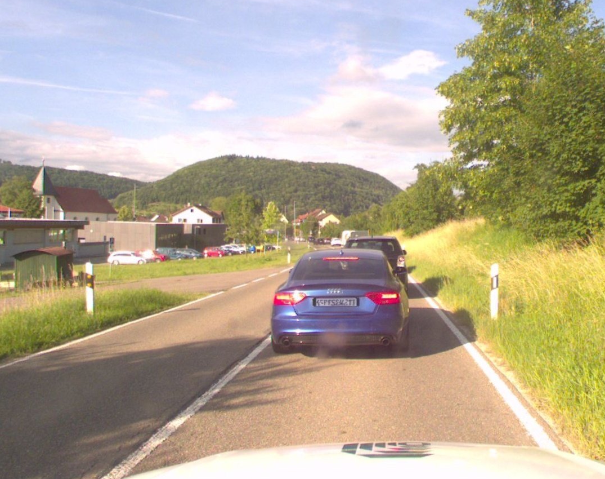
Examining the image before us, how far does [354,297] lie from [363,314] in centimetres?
32

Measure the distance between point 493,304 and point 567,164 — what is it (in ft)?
31.0

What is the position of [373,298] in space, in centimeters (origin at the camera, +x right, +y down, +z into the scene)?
(91, 70, 656)

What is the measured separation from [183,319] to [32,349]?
9.85ft

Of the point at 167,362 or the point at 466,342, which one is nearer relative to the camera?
the point at 167,362

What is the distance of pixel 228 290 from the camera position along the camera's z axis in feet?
55.8

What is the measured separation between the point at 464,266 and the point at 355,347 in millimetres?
15059

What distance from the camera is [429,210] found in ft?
180

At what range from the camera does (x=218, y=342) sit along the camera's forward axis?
8.34 metres

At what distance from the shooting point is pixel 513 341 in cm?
703

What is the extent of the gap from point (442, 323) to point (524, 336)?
2348 millimetres

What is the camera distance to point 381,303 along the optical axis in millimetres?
6555

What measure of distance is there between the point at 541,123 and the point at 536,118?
2848 mm

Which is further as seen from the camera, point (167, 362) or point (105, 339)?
point (105, 339)

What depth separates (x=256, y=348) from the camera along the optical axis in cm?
779

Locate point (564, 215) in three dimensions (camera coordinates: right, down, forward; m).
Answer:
(9.61, -0.87, 18.74)

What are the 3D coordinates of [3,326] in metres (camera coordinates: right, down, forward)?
(-4.37, 1.28, 8.93)

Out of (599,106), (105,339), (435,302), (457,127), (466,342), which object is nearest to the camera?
(466,342)

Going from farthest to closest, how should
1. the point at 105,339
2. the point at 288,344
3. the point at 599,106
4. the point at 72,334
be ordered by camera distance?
the point at 599,106 → the point at 72,334 → the point at 105,339 → the point at 288,344

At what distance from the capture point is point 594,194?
16.7 metres

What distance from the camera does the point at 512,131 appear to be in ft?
62.8

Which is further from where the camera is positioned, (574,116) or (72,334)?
(574,116)

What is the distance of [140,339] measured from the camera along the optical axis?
29.2ft
